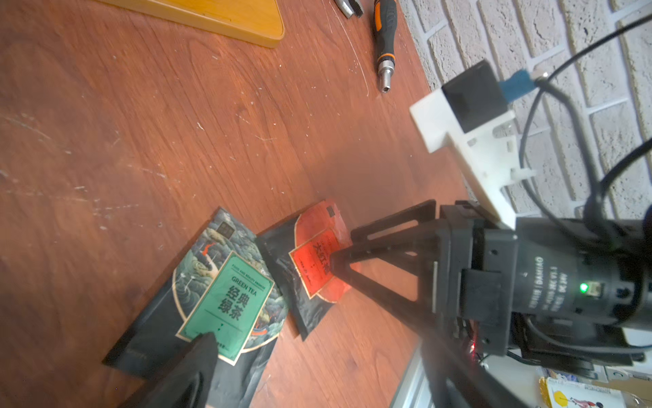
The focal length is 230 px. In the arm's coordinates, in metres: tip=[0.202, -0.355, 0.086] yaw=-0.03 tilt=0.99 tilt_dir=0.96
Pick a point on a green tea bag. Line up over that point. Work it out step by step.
Green tea bag: pixel (226, 300)
Going straight down, the gripper lands at: (249, 321)
Error right in the picture ~ -0.016 m
Error up in the picture ~ 0.013 m
Picture right, in the arm's axes = (cos(yaw), sin(yaw)) = (cos(-0.03), sin(-0.03)) = (1.000, -0.030)
Picture up, in the arm's axes = (-sin(yaw), cos(yaw)) = (0.030, 1.000)
Move = error right * picture right + error up * picture up = -0.016 * (1.000, -0.030) + 0.013 * (0.030, 1.000) = (-0.016, 0.013) m
Target = tip + move = (0.202, -0.355) + (-0.016, 0.013) = (0.186, -0.342) m
Length of the move = sqrt((-0.016)**2 + 0.013**2) = 0.021 m
Lined up before moving (within 0.02 m)? 0.021 >= 0.02, so no
